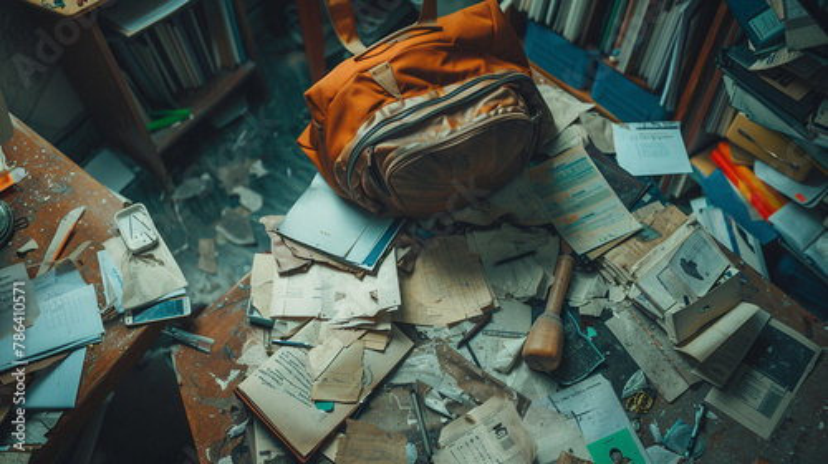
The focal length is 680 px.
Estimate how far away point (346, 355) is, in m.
0.889
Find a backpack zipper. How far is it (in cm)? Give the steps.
Position in the image: (424, 116)
Edges: (348, 163), (517, 72)
Apparent span = sqrt((517 - 348)**2 + (163 - 72)**2) = 192 px
Real span ~ 25.1 cm
Distance = focal length * real span / apparent span = 680 * 25.1 / 192 = 88.9 cm
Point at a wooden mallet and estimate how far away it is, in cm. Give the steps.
Position in the image: (550, 320)
Edges: (537, 370), (568, 246)
Apparent span = sqrt((568 - 537)**2 + (370 - 246)**2) = 128 px
Real span ~ 16.6 cm
Distance = focal length * real span / apparent span = 680 * 16.6 / 128 = 88.2 cm
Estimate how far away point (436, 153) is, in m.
0.895
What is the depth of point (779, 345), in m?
0.890
